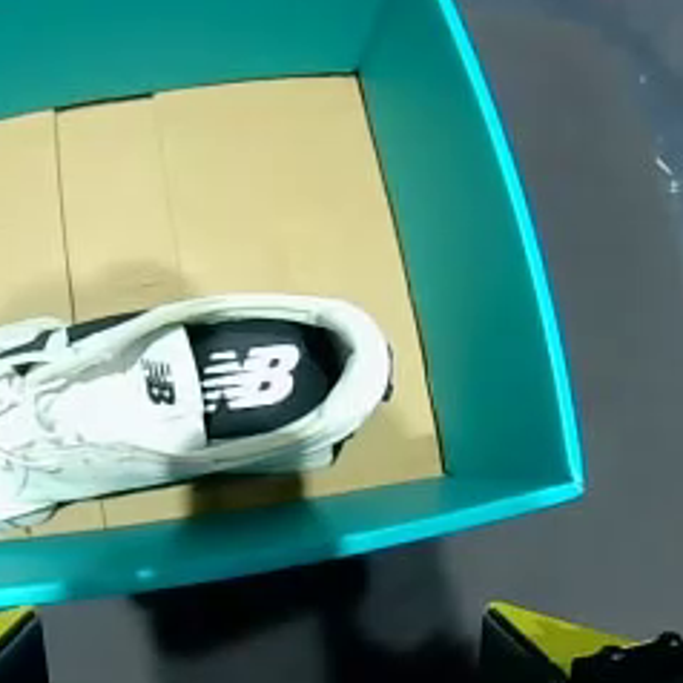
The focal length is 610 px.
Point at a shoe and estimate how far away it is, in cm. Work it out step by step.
Location: (104, 391)
Opposite edges: (105, 320), (128, 491)
Apparent size = sqrt((128 - 105)^2 + (491 - 320)^2) = 173 px
Physical size ≈ 7.6 cm
Distance = focal length * physical size / apparent size = 610 * 7.6 / 173 = 26.8 cm
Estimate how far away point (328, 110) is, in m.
0.384
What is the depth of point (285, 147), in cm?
37.8
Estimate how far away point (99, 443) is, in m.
0.259
